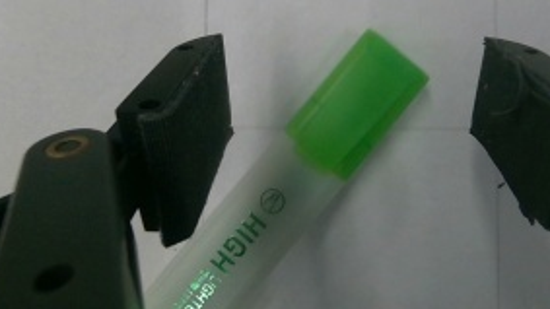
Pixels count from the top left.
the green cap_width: 23 mm
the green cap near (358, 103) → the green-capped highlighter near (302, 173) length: 26 mm
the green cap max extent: 41 mm
